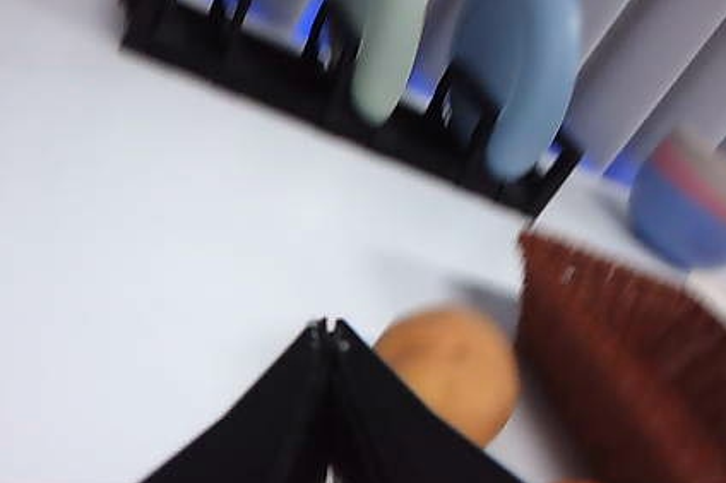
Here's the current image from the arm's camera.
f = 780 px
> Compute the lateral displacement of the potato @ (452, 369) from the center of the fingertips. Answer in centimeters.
5.1 cm right
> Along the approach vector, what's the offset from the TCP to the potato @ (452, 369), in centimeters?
15.5 cm
